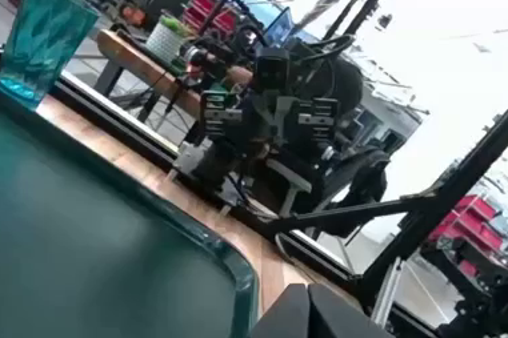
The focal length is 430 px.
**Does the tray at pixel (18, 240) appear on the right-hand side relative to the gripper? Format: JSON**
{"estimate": false}

